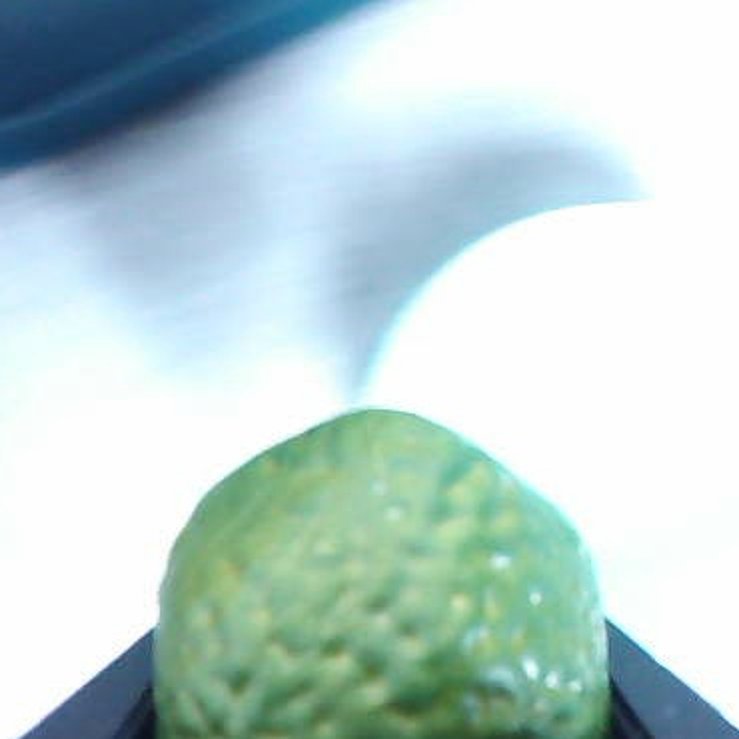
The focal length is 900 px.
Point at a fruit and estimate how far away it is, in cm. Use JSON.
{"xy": [382, 644], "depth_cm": 8.2}
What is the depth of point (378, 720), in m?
0.08
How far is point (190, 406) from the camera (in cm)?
26.1
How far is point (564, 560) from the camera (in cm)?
9.5
